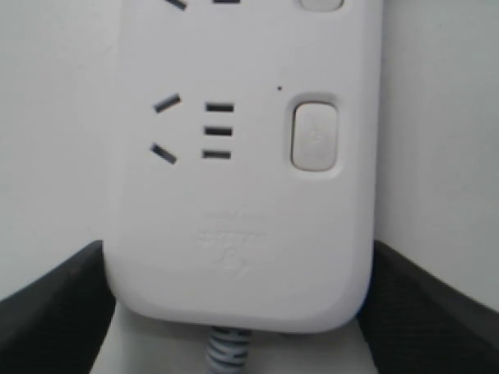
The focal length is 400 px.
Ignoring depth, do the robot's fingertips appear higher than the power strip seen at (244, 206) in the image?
no
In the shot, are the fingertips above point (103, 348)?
yes
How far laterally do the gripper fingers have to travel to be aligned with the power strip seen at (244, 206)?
0.1 centimetres right
